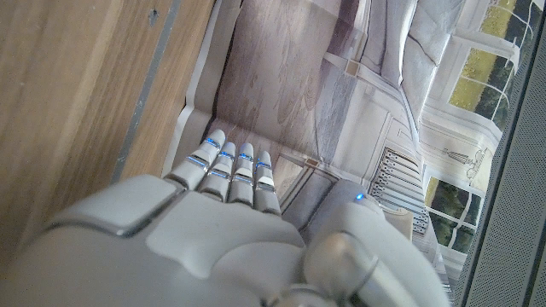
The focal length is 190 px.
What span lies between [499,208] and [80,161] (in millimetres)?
1706

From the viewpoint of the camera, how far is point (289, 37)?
33.7cm

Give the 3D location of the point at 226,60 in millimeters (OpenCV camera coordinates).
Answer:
(-87, -163, 337)

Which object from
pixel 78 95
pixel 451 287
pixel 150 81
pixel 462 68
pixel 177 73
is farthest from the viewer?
pixel 451 287

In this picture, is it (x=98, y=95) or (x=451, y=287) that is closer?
(x=98, y=95)

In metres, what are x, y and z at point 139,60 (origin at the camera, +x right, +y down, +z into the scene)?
(-0.136, -0.093, 0.190)

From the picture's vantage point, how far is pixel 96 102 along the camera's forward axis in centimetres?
15.5

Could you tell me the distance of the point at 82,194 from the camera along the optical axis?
17.3cm

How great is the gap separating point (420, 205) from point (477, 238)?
1.149 metres

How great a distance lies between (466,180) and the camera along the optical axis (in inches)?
21.99

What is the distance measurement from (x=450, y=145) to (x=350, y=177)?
0.403 m

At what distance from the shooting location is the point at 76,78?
130 millimetres

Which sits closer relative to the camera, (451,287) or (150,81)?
(150,81)

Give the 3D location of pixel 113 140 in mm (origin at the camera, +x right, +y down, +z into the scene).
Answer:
(-164, -19, 192)

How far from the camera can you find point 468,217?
56.6cm

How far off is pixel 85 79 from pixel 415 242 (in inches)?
23.94

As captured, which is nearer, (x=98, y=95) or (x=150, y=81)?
(x=98, y=95)

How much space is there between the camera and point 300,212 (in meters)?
0.374

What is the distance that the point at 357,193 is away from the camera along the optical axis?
1.279 feet

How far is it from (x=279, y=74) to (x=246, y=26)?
0.308 ft

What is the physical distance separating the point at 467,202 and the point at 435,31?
1.536ft

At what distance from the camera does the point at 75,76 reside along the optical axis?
0.129 metres

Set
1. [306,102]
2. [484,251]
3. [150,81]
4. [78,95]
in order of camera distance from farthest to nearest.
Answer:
[484,251] > [306,102] > [150,81] > [78,95]
